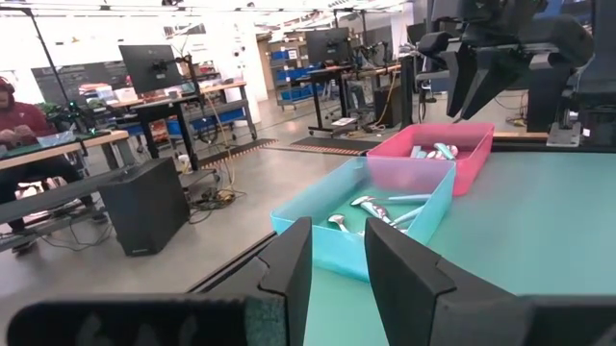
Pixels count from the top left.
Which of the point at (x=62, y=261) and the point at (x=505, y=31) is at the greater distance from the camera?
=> point at (x=62, y=261)
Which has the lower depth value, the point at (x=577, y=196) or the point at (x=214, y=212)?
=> point at (x=577, y=196)
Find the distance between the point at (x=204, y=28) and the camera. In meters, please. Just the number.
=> 5.40
